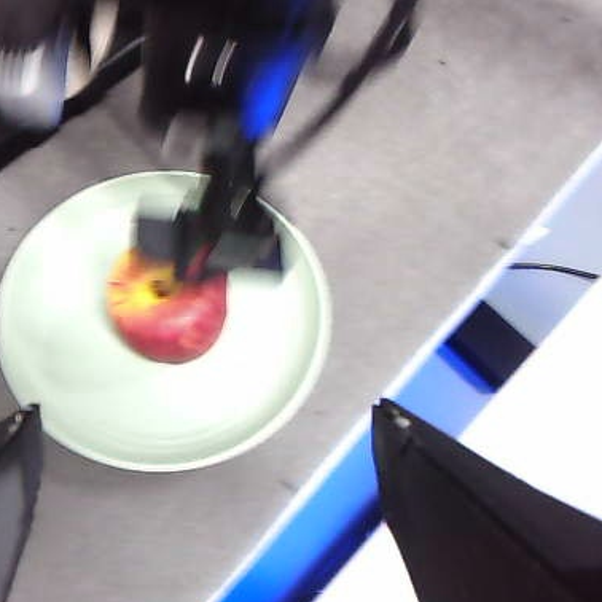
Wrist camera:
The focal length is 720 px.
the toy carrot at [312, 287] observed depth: No toy carrot visible
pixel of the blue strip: [324, 508]
